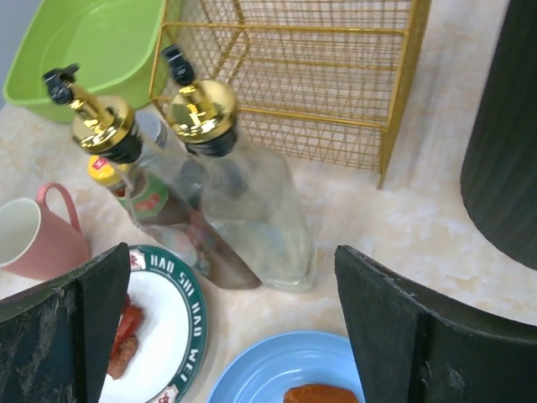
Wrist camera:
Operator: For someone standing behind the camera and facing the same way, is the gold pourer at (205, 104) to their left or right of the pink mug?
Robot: Right.
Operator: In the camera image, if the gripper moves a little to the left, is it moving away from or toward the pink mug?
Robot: Toward.
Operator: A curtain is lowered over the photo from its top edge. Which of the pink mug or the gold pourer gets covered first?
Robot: The gold pourer.
